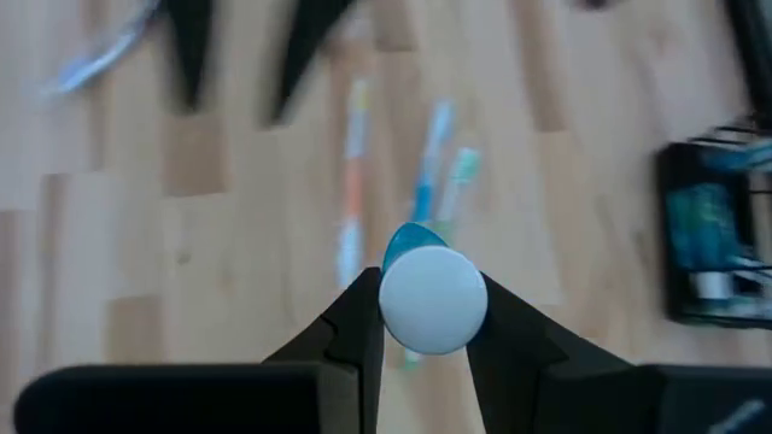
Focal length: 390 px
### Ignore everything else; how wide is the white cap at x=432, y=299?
2.3 centimetres

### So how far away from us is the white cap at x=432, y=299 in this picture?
7.8 centimetres

